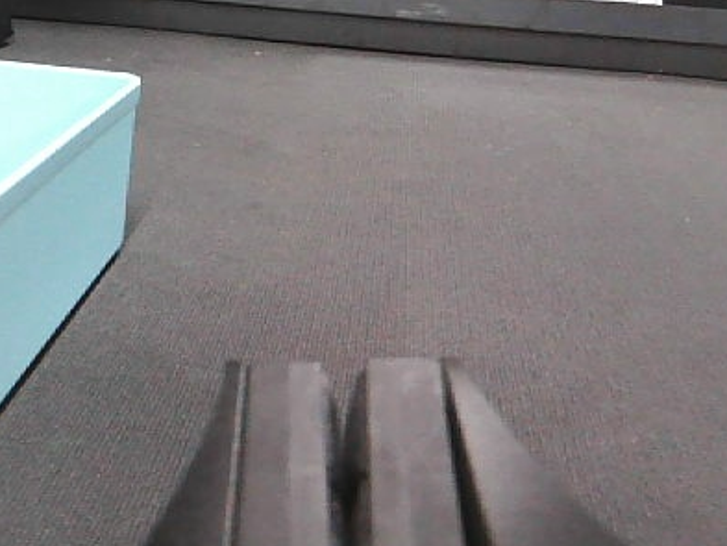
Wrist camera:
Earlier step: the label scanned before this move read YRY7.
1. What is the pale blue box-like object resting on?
It is resting on the dark grey textured surface.
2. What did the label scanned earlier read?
The label scanned earlier read YRY7.
3. The spot at 485,187 and the spot at 522,224: distance (inches)? Number only.
2.6
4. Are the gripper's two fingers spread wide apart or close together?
Close together.
5. Does the camera see the spot at 198,517 at a greater distance than the spot at 485,187? Reply YES or NO.
NO
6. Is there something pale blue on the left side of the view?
Yes, there is.
